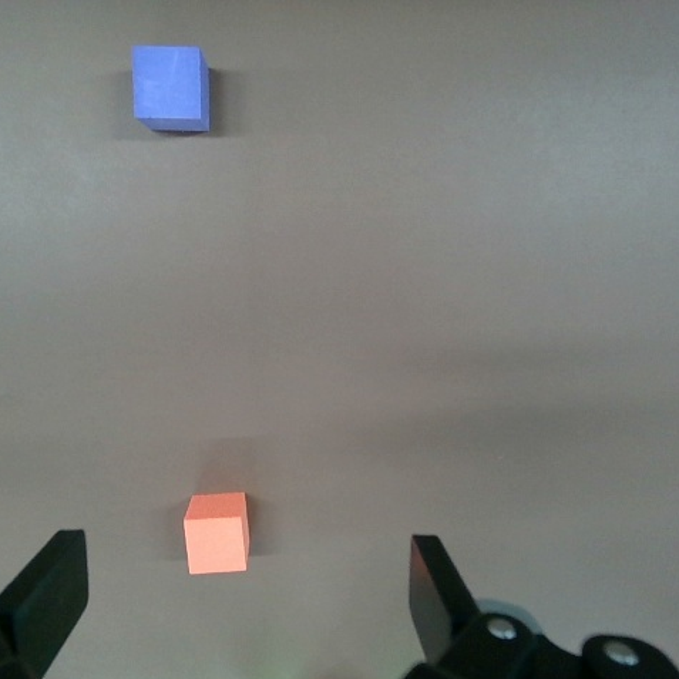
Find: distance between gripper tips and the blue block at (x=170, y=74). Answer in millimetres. about 444 millimeters
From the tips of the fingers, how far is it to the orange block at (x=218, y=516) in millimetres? about 440 millimeters
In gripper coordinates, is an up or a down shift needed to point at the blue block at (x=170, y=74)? up
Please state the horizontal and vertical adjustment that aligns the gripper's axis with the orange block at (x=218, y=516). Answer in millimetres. left: 61 millimeters; down: 170 millimeters
